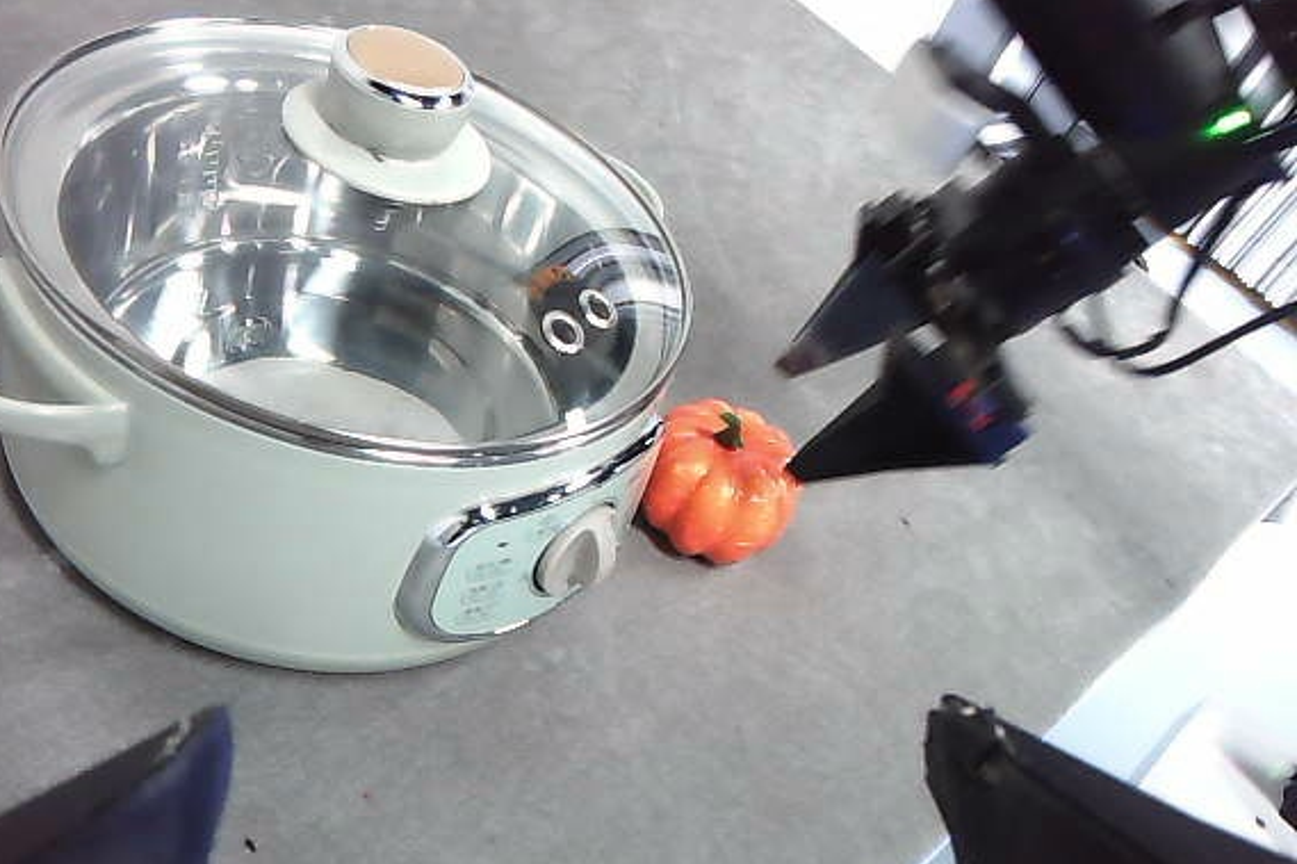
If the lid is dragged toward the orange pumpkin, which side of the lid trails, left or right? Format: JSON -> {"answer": "left"}
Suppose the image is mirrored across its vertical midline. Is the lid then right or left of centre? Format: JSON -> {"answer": "right"}
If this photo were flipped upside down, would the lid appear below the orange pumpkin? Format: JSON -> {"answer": "yes"}
